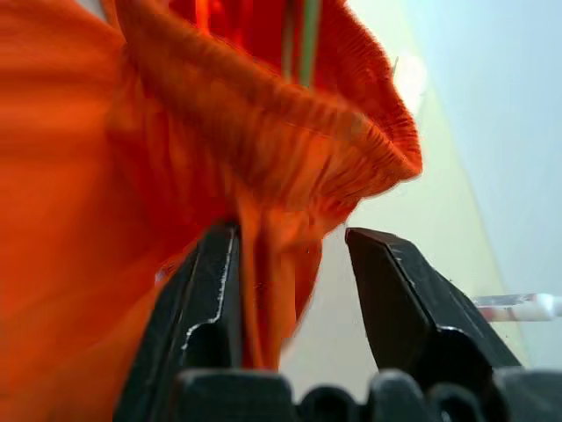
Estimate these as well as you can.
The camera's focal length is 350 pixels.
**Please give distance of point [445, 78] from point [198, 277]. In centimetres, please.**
About 66.2 cm.

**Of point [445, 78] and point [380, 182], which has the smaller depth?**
Point [380, 182].

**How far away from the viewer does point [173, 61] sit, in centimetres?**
About 8.6 cm.

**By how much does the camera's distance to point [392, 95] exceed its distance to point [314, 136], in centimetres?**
About 5.6 cm.

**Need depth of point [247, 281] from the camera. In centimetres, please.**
About 8.6 cm.

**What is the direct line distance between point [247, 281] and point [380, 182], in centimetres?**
About 5.5 cm.

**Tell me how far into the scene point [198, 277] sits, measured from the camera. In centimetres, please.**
About 6.7 cm.

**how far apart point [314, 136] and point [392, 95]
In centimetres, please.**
About 7.2 cm.

